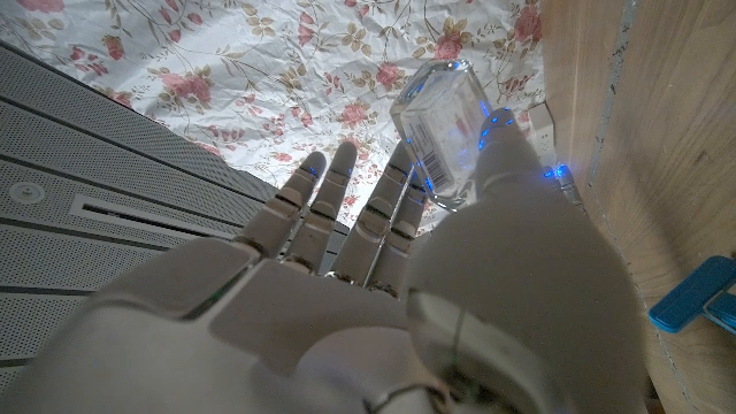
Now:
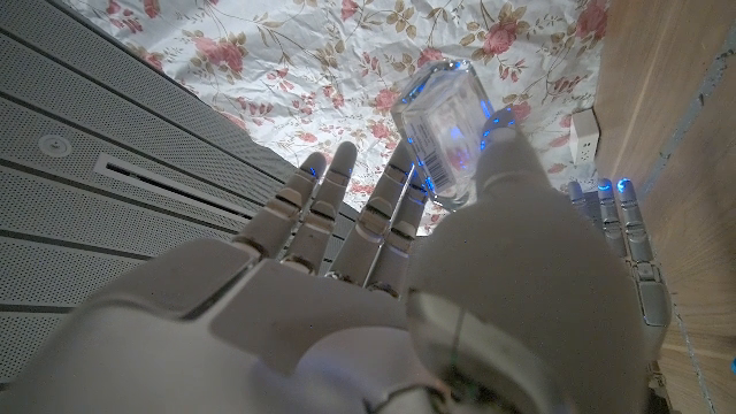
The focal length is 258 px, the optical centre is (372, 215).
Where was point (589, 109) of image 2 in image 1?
[542, 104]
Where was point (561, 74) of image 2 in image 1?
[510, 74]
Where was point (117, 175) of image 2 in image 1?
[95, 215]
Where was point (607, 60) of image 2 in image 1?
[548, 59]
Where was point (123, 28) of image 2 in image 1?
[89, 71]
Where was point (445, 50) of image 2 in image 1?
[400, 63]
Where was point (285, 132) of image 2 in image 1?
[260, 154]
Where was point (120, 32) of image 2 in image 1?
[86, 76]
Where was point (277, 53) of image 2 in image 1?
[243, 81]
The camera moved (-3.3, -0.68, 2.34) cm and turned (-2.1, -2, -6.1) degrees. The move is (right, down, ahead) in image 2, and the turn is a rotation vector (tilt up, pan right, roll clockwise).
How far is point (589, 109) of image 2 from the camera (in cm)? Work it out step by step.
Match in image 1: (542, 104)
Lens distortion: small, but non-square pixels can throw off triangulation
Depth: about 64.3 cm
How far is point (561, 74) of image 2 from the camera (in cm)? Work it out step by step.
Match in image 1: (510, 74)
Lens distortion: small, but non-square pixels can throw off triangulation
Depth: about 54.0 cm
